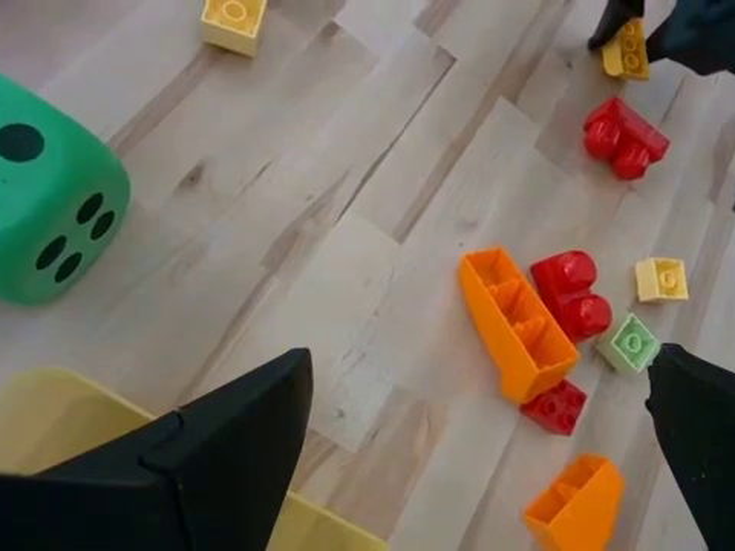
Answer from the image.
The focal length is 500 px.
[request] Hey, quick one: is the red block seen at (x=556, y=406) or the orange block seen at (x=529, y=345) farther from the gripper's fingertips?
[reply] the red block
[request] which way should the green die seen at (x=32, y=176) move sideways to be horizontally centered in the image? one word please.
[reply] right
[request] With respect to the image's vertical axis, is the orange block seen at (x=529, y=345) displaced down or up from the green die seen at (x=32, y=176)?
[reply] down
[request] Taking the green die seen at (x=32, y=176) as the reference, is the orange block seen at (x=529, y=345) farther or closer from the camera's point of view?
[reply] farther
